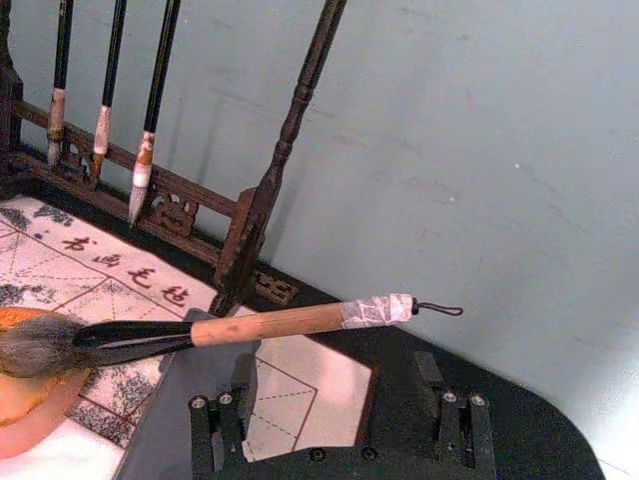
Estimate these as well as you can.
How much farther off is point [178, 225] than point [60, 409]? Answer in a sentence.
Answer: Along the depth axis, point [178, 225] lies beyond point [60, 409] by 10.6 centimetres.
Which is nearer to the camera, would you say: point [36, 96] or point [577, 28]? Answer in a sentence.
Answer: Of the two, point [36, 96] and point [577, 28], the one nearest the camera is point [577, 28].
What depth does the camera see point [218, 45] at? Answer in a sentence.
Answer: The camera's distance to point [218, 45] comes out to 39.7 centimetres.
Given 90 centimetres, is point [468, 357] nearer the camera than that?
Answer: yes
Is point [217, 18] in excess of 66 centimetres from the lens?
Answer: no
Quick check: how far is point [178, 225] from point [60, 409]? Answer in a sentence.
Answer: Measured point to point, point [178, 225] and point [60, 409] are 15.6 centimetres apart.
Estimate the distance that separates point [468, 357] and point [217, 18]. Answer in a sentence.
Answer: The distance separating point [468, 357] and point [217, 18] is roughly 44.6 centimetres.
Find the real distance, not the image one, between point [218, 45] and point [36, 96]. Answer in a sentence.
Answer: Between point [218, 45] and point [36, 96], the distance is 25.5 centimetres.
